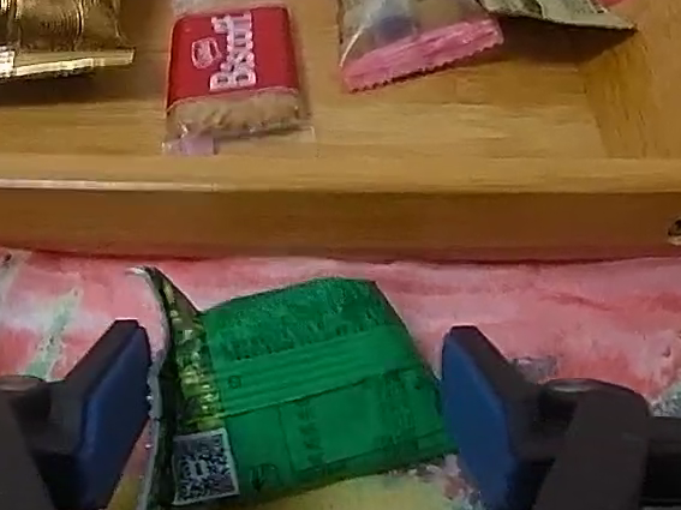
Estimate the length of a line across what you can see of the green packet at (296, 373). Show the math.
Actual span: about 3.9 cm
Endpoints: (295, 491), (298, 284)
Apparent span = sqrt((298 - 295)^2 + (491 - 284)^2) = 207 px
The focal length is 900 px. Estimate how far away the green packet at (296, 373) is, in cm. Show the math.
Distance from the camera = focal length * actual span / apparent span = 900 * 3.9 / 207 = 17.0 cm
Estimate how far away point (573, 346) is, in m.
0.181
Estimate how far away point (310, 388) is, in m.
0.156
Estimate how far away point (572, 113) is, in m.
0.233
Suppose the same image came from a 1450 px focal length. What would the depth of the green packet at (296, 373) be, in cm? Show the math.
Distance from the camera = focal length * actual span / apparent span = 1450 * 3.9 / 207 = 27.3 cm
